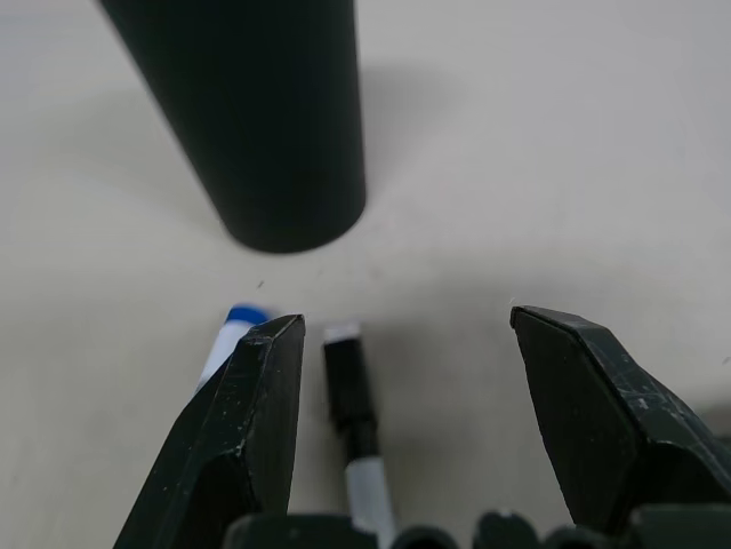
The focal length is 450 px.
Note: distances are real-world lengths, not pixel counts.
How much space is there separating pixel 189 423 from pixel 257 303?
0.326 feet

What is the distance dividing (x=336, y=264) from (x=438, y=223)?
1.74 inches

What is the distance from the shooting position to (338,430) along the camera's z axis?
0.13 m

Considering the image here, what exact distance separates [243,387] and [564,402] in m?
0.06

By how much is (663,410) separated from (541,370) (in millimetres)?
27

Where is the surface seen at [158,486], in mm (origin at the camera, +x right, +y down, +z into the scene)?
(-27, 27, 58)

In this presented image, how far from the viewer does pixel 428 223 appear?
18.0 cm

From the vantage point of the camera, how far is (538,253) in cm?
16.4

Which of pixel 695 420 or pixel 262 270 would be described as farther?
pixel 262 270

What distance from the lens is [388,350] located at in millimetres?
143

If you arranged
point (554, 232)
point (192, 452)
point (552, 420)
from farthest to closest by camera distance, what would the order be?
1. point (554, 232)
2. point (552, 420)
3. point (192, 452)

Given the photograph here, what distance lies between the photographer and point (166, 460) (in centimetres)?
6.0

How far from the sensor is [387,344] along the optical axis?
14.4cm

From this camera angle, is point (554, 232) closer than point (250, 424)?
No

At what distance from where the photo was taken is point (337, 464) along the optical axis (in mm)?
125

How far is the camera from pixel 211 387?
0.07 m

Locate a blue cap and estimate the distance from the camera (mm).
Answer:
(247, 313), 152 mm

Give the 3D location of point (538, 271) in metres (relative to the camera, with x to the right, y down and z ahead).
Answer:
(0.061, -0.002, 0.157)
